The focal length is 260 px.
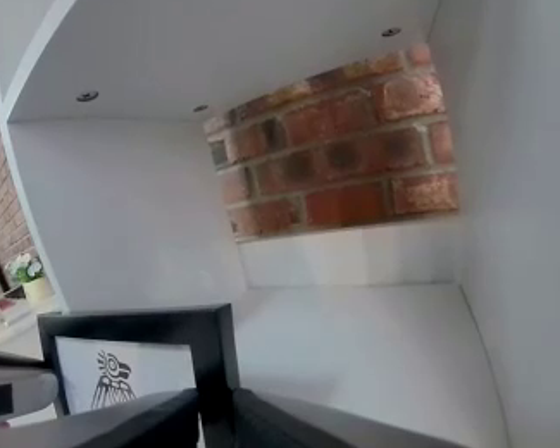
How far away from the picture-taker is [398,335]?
0.202 metres

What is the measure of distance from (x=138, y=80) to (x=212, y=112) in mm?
139

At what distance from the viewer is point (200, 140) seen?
12.08 inches

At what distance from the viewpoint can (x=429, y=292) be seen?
25.4 centimetres

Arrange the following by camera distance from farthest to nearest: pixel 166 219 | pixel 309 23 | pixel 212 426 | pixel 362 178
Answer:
1. pixel 362 178
2. pixel 166 219
3. pixel 309 23
4. pixel 212 426

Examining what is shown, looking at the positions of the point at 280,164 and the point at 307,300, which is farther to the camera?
the point at 280,164

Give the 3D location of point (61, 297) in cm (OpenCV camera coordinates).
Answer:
(-14.8, 4.8, 13.3)

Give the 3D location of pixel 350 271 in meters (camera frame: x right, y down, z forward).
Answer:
(0.082, 0.053, 0.301)

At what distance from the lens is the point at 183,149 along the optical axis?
27.5 centimetres

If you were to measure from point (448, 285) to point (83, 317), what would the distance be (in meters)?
0.322

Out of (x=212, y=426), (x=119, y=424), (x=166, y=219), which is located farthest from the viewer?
(x=166, y=219)

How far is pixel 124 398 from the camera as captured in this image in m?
0.109

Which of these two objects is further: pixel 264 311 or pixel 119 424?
pixel 264 311

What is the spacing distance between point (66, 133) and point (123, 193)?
67 millimetres

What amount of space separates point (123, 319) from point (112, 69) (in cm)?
14.6

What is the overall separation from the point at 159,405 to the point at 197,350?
0.029m

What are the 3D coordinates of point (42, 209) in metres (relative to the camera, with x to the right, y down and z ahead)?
(-0.155, -0.015, 0.128)

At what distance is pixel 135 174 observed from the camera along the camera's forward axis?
8.19 inches

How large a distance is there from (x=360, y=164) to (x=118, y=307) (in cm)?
32.8

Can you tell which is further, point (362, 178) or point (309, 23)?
point (362, 178)

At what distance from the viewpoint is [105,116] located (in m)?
0.179

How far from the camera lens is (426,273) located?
0.271 metres

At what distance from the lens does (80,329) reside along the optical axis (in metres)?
0.114
